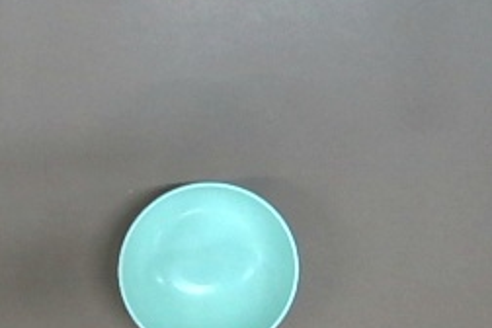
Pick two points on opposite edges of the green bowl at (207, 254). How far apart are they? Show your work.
True size ≈ 13.6 cm
Opposite edges: (120, 269), (297, 269)
Size in pixels = 297 - 120 = 177 px
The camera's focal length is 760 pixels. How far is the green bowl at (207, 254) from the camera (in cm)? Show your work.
Depth = focal length * true size / size in pixels = 760 * 13.6 / 177 = 58.4 cm
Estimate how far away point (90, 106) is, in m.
0.600
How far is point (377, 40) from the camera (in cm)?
59.8
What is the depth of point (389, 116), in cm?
60.6
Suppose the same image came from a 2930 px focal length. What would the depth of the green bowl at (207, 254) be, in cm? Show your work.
Depth = focal length * true size / size in pixels = 2930 * 13.6 / 177 = 225.1 cm
